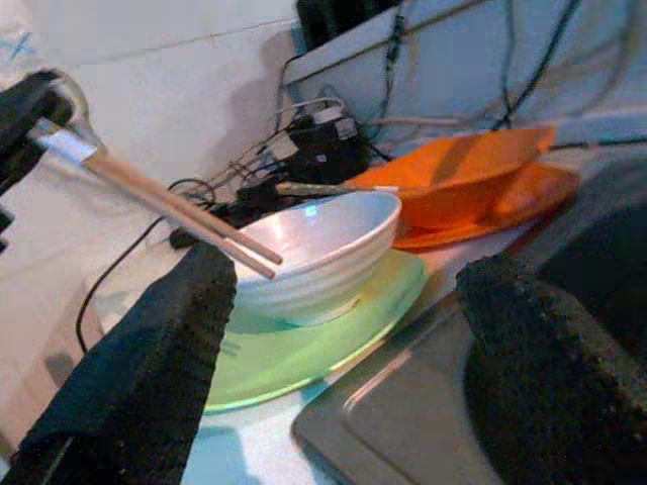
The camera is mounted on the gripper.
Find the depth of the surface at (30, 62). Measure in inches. 25.8 inches
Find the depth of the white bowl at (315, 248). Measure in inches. 13.2 inches
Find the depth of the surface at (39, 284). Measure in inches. 27.3 inches
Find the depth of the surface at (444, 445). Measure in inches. 6.9 inches
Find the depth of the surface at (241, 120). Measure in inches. 33.8 inches
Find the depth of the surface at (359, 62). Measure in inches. 27.6 inches
